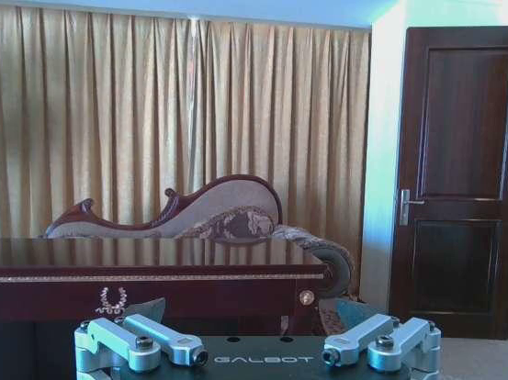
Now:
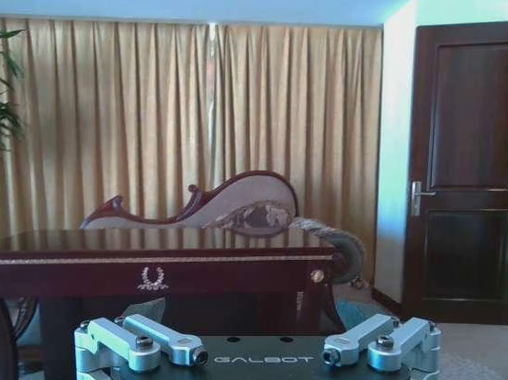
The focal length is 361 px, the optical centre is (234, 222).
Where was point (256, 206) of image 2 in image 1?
[238, 212]
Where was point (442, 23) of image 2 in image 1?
[432, 26]
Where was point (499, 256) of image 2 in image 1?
[488, 268]
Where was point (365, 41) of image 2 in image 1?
[351, 43]
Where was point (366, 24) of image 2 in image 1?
[353, 25]
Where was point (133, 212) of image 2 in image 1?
[106, 217]
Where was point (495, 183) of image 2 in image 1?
[485, 192]
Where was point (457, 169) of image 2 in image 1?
[447, 177]
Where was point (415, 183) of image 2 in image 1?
[404, 191]
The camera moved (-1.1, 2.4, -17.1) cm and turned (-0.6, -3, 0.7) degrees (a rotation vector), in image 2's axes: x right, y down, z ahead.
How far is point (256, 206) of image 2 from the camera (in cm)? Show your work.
Same point in image 1: (238, 212)
Lens distortion: small
Without the rotation = (238, 212) rotated by (0.6, 3, -0.7) degrees = (257, 208)
Parallax in y = 208 − 206 = 2 px, too small to triangulate
Depth by eye ≈ 251.5 cm
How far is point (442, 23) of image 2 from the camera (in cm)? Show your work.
Same point in image 1: (432, 26)
Lens distortion: small
Without the rotation = (432, 26) rotated by (0.6, 3, -0.7) degrees = (456, 12)
Parallax in x = 456 − 442 = 14 px
Pixels from centre = 456 − 234 = 222 px
Depth = (focal length × move right − pixels from centre × move ahead) ÷ parallax = (361 × (-1.1) − 222 × (-17.1)) ÷ 14 = (-397.1 − (-3796.2)) ÷ 14 = 3399.1 ÷ 14 = 242.8 cm
